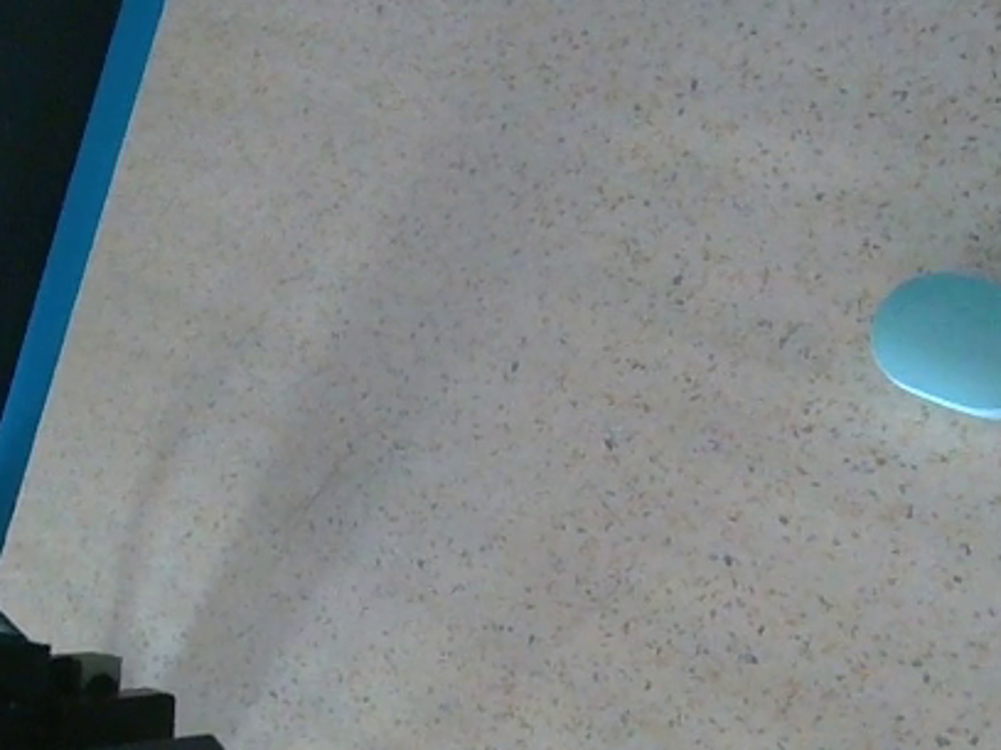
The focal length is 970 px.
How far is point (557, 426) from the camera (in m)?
0.43
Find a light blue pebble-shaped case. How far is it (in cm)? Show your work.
Position in the image: (967, 340)
Edge pixels: (948, 407), (990, 281)
Apparent size = √((990 − 948)² + (407 − 281)²) = 133 px
Physical size ≈ 4.2 cm
Distance from the camera = focal length × physical size / apparent size = 970 × 4.2 / 133 = 30.6 cm
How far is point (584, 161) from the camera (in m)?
0.43
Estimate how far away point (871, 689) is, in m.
0.34
